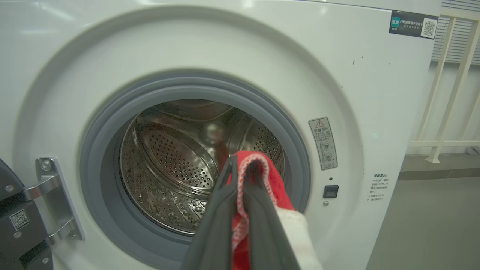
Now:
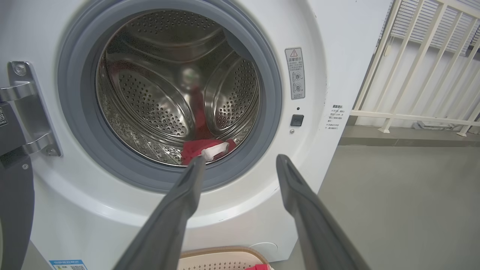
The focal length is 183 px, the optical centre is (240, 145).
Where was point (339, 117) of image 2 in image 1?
[383, 187]
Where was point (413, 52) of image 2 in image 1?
[452, 72]
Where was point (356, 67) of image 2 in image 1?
[397, 131]
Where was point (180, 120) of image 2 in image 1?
[206, 173]
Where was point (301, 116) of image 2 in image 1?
[336, 186]
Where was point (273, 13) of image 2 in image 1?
[291, 88]
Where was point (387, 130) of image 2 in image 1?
[436, 160]
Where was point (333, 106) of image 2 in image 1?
[374, 176]
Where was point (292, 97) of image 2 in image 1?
[322, 168]
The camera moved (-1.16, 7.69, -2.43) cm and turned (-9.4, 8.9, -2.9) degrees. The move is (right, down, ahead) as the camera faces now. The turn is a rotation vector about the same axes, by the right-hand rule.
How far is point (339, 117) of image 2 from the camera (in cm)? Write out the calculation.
Same point in image 1: (383, 187)
Lens distortion: small
With the camera's turn undone = (383, 187) rotated by (9.4, -8.9, 2.9) degrees = (338, 159)
Shift in y = 159 - 117 = 42 px
Pixels from centre = 159 - 145 = 14 px
Depth = (focal length * move down - pixels from centre * move ahead) / shift = (183 * 7.69 - 14 * (-2.43)) / 42 = (1407.27 - (-34.02)) / 42 = 1441.29 / 42 = 34.3 cm
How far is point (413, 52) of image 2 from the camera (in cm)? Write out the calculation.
Same point in image 1: (452, 72)
Lens distortion: too large to triangulate
Depth: about 133.5 cm
